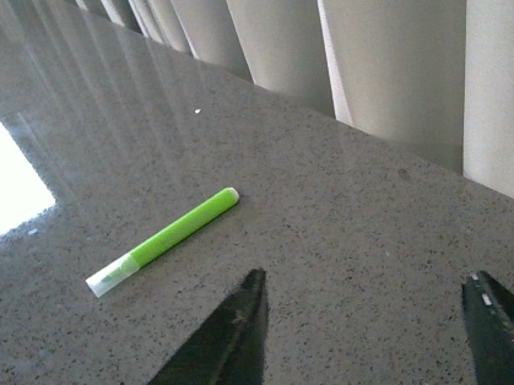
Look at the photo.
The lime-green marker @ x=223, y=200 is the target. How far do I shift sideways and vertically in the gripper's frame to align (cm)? left: 8.6 cm, then down: 14.9 cm
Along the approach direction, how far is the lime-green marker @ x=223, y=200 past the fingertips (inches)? around 10.2 in
